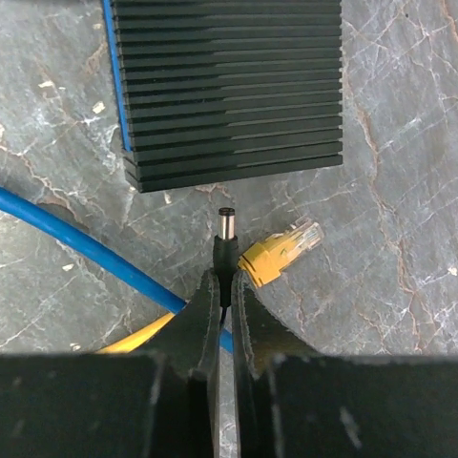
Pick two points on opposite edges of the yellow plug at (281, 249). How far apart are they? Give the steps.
True span ≈ 1.3 cm
Edges: (270, 236), (292, 261)
Apparent span = sqrt((292 - 270)^2 + (261 - 236)^2) = 33 px
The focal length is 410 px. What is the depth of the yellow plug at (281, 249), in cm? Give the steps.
Depth = focal length * true span / apparent span = 410 * 1.3 / 33 = 16.2 cm
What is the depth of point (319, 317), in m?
0.18
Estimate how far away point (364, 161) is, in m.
0.17
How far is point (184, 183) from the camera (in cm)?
11.6
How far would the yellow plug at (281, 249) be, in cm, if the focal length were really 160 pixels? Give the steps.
Depth = focal length * true span / apparent span = 160 * 1.3 / 33 = 6.3 cm
